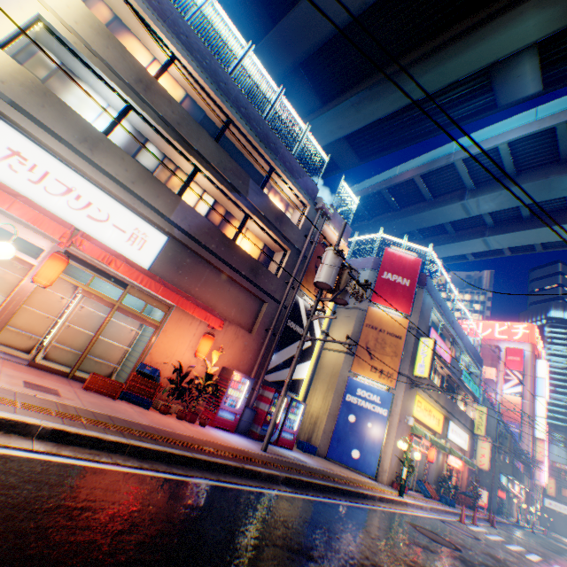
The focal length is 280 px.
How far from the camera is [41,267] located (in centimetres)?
727

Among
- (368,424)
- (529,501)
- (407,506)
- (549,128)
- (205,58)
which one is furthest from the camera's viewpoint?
(529,501)

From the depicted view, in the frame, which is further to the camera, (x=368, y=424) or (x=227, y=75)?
(x=368, y=424)

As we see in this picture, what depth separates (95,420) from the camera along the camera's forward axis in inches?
210

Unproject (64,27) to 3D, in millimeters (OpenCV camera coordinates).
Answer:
(-6357, -7435, 8219)

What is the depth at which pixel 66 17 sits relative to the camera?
8266mm

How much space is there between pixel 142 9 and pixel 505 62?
21417 mm

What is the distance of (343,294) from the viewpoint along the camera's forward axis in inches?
456

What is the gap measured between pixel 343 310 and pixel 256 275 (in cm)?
843

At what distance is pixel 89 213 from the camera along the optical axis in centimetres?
869

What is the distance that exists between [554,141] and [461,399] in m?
21.6

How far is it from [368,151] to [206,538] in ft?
101

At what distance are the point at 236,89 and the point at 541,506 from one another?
90446mm

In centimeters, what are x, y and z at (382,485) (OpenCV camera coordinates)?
(485, 990, 1393)

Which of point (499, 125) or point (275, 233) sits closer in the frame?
point (275, 233)

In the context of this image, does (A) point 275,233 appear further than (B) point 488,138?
No

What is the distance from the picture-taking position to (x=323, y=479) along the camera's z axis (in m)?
8.98

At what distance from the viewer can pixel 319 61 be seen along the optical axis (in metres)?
22.4

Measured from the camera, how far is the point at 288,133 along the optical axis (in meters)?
27.7

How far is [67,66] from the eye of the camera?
9.09m

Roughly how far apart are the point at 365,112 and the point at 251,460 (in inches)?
992

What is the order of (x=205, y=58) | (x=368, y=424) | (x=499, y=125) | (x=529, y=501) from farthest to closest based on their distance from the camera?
1. (x=529, y=501)
2. (x=499, y=125)
3. (x=368, y=424)
4. (x=205, y=58)

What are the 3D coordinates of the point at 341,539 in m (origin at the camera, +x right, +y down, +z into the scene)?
(1.07, 4.71, 5.21)
